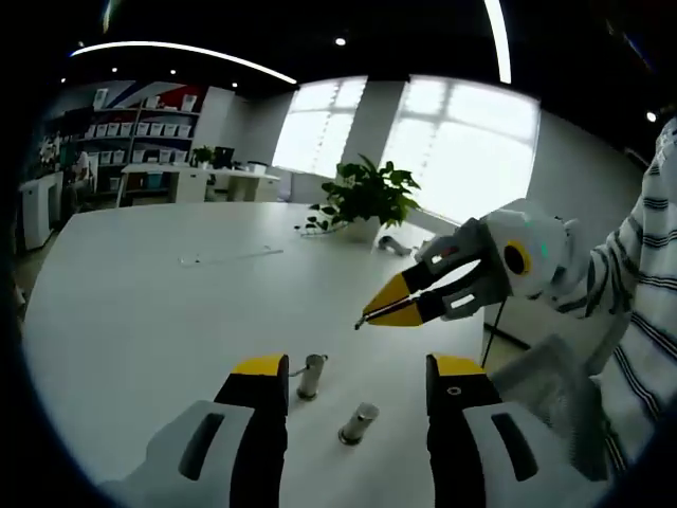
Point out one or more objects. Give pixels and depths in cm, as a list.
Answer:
- bare pin (358, 422): 16.6 cm
- potted plant (365, 195): 88.6 cm

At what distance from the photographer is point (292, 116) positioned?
3.591m

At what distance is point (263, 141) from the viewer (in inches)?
160.31

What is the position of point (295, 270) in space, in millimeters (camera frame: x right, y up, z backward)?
(-141, -29, -535)

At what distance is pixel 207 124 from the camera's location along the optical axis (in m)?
3.544

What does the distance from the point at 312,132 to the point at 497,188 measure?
9.784 feet

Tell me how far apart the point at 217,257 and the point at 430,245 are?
483 millimetres

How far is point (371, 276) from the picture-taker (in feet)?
2.061

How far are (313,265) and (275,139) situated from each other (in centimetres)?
432.7

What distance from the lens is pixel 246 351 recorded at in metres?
0.262

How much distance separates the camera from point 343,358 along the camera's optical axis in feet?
1.020

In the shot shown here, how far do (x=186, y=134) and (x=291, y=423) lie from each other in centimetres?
533.3

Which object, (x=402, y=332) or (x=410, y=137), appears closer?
(x=402, y=332)

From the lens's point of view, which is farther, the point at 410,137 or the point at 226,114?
the point at 226,114

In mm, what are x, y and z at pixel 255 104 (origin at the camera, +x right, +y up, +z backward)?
(-2429, 3828, -4195)

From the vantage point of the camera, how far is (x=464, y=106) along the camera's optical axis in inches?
76.67

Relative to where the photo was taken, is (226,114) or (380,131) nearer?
(380,131)

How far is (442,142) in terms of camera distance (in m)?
2.202
